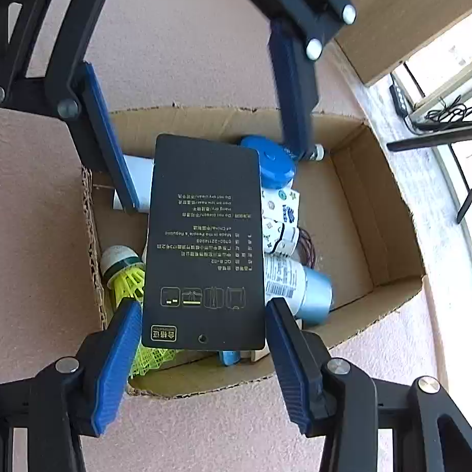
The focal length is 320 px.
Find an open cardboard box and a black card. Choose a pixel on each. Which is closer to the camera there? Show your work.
Open cardboard box: at (379, 196), depth ~ 28.3 cm
Black card: at (203, 237), depth ~ 13.1 cm
Compare the depths: 13.1 < 28.3
Closer to the camera: black card
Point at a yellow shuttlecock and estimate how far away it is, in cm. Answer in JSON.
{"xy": [129, 279], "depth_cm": 18.9}
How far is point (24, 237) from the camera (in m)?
0.205
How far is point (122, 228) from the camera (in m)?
0.231
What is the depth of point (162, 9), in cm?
32.8
